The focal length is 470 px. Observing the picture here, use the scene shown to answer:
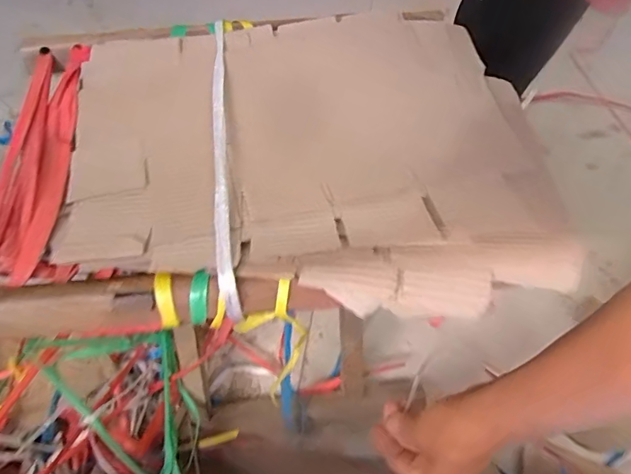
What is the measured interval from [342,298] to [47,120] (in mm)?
222

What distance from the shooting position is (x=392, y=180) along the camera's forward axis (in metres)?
0.269

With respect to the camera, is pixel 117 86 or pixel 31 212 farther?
pixel 117 86

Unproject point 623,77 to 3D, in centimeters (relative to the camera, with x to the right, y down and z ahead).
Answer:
(53.2, -27.4, 81.8)

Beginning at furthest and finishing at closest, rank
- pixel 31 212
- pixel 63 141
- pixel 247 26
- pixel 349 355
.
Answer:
pixel 349 355
pixel 247 26
pixel 63 141
pixel 31 212

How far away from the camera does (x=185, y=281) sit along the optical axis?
23.0cm

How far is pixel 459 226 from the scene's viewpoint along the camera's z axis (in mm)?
235

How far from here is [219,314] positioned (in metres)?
0.228

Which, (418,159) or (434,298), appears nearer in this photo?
(434,298)

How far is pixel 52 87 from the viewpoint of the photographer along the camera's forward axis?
31.0 cm

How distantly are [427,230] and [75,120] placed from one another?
0.768 feet

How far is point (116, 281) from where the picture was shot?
0.227 meters

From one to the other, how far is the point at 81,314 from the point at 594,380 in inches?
10.34

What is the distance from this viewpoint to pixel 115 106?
1.017ft

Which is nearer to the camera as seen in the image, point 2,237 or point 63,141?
point 2,237

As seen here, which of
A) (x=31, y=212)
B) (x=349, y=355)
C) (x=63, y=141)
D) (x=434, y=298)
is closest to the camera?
(x=434, y=298)

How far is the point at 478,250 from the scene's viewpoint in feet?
0.749

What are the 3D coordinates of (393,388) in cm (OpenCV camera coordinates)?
(8.5, 16.5, 51.1)

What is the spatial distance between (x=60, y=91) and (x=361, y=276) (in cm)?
24.0

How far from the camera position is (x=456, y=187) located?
0.852 ft

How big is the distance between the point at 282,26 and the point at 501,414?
0.312 m

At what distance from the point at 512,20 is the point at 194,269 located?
17.50 inches

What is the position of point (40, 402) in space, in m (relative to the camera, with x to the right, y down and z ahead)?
(-0.267, 0.160, 0.446)
